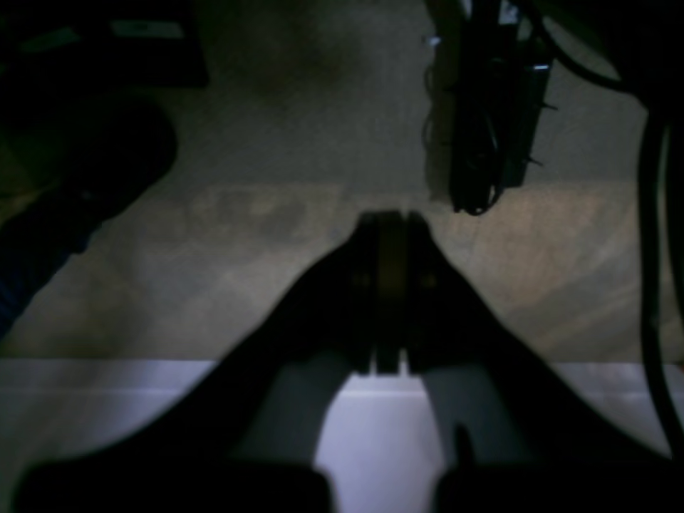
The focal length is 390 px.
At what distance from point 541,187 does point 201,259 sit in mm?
635

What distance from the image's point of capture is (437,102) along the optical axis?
52.5cm

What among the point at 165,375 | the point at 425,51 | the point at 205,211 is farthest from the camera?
the point at 165,375

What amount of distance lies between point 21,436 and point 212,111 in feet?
3.036

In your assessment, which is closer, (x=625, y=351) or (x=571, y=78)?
(x=571, y=78)

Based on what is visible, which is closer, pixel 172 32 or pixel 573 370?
pixel 172 32

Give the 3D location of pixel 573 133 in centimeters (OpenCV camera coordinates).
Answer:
(34.0, -18.1, 53.5)

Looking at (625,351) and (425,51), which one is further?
(625,351)

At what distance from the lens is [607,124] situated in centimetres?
52.2

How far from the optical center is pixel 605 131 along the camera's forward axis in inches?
20.80

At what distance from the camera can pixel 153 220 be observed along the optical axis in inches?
28.69

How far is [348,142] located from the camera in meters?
0.584

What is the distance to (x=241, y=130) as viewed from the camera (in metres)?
0.589

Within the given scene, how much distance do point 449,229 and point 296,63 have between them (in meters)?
0.363

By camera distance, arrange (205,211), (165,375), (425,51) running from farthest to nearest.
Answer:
(165,375) > (205,211) > (425,51)

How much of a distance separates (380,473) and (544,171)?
714 mm

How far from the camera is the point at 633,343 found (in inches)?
33.71

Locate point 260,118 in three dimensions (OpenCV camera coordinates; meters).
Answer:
(-0.115, -0.198, 0.574)

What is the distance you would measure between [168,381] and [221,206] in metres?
0.566

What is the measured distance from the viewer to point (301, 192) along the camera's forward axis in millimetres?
654

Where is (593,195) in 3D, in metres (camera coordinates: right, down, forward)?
(0.417, -0.101, 0.601)

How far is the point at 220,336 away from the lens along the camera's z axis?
968 mm

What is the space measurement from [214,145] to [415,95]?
310 mm
